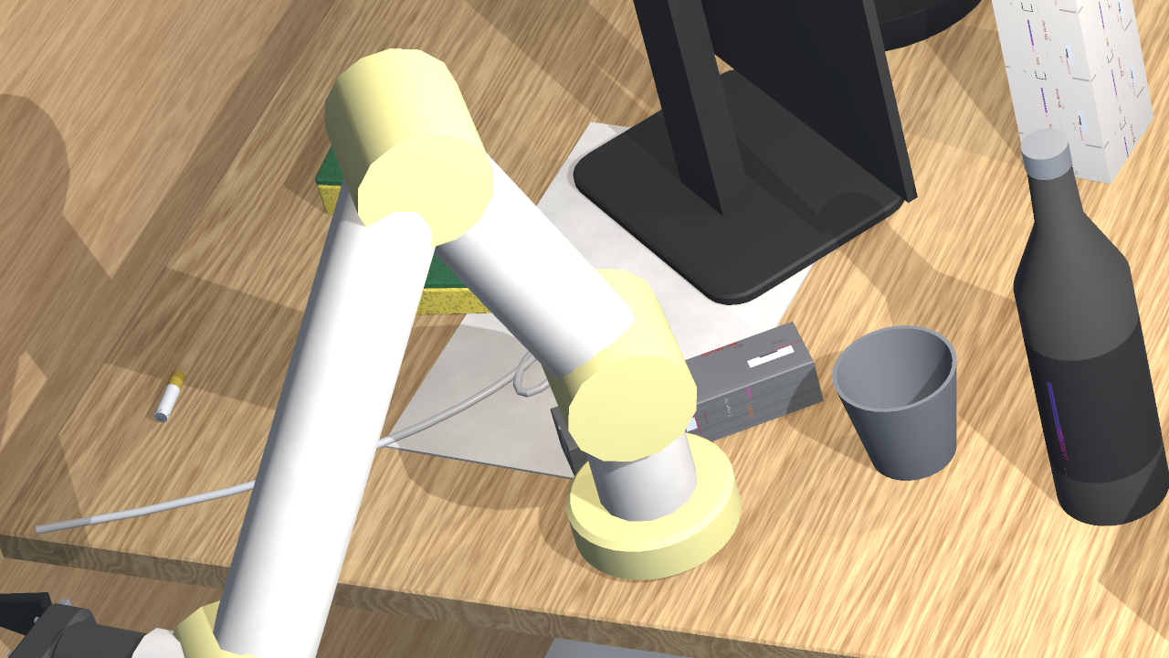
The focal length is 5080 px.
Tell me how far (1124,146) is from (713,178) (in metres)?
0.294

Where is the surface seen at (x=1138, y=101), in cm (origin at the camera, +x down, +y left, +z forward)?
(-16.2, -39.5, 362.7)

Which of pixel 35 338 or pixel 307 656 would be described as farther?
pixel 35 338

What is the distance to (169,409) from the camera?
11.939 ft

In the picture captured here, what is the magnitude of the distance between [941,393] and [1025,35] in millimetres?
310

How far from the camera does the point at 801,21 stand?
3.412 metres

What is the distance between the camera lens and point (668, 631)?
11.080 ft

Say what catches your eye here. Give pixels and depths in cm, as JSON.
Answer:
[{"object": "battery", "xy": [170, 396], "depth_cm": 364.6}]

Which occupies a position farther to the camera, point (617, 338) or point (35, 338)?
point (35, 338)

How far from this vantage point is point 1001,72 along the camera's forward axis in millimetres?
3731

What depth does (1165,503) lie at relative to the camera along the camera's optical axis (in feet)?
11.032

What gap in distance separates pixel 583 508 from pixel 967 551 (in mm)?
262

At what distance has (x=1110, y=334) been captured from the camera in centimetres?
325.2

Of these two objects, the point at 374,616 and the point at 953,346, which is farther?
the point at 374,616

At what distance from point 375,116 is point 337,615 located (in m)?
1.165

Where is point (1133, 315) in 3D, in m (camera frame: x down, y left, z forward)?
(-0.009, -0.353, 3.267)

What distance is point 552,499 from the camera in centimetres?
349.3

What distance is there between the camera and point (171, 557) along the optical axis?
3.534 metres
